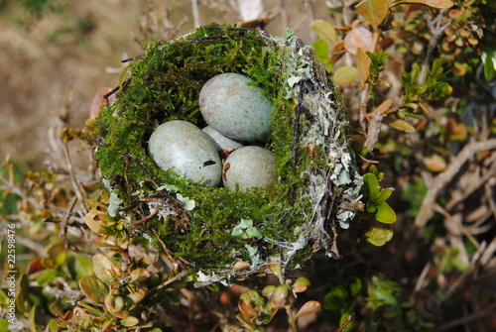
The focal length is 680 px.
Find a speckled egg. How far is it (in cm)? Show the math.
Location: (186, 152)
Edges: (155, 130), (220, 176)
Size in pixels = sqrt((220 - 155)**2 + (176 - 130)**2) = 80 px
True size ~ 3.2 cm
Depth = focal length * true size / size in pixels = 680 * 3.2 / 80 = 27.2 cm
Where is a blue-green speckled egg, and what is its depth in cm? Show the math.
Location: (236, 107)
Edges: (205, 83), (269, 134)
Size in pixels = sqrt((269 - 205)**2 + (134 - 83)**2) = 82 px
True size ~ 3.3 cm
Depth = focal length * true size / size in pixels = 680 * 3.3 / 82 = 27.4 cm
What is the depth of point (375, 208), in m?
0.251
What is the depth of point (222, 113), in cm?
27.9
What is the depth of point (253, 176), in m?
0.268
